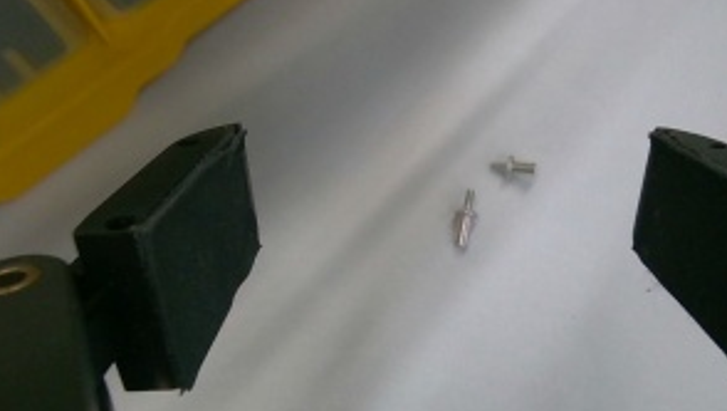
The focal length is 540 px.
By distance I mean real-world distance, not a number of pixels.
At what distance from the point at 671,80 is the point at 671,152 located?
0.154 metres

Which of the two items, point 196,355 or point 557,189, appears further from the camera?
point 557,189

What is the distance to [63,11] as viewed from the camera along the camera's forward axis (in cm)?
17.7

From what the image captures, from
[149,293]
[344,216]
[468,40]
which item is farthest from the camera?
[468,40]

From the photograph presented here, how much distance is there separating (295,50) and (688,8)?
0.177m

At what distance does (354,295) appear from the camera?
187 millimetres

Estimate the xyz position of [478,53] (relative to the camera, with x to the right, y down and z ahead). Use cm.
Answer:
(4.8, -6.3, 22.0)

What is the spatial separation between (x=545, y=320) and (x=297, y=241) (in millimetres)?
92

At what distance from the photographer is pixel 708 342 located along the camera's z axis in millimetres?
180

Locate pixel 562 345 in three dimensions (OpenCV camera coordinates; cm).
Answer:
(6.9, 4.9, 18.0)

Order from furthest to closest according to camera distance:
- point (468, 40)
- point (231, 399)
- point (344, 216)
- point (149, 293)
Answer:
point (468, 40) → point (344, 216) → point (231, 399) → point (149, 293)

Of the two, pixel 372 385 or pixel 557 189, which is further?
pixel 557 189

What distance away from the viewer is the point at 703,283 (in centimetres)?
8.4

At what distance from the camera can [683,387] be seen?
17.5 centimetres

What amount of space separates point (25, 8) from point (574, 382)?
20.8 cm

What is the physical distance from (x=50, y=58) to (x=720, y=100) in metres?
0.255

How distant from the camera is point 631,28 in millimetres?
225

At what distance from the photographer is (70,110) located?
187mm

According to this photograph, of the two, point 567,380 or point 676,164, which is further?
point 567,380

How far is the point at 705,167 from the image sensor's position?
83 mm

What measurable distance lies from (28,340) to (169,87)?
0.546 ft

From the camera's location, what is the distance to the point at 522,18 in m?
0.227

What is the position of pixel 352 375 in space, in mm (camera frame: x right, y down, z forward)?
(-3, 56, 178)
